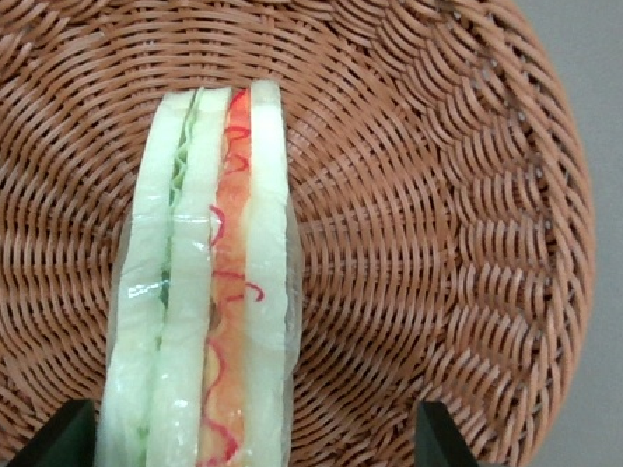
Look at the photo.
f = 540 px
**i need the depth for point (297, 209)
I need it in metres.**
0.233

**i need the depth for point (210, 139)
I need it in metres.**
0.182

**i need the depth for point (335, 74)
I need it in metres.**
0.226

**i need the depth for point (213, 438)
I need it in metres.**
0.135

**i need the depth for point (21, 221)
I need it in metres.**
0.229

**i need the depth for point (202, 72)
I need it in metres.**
0.223

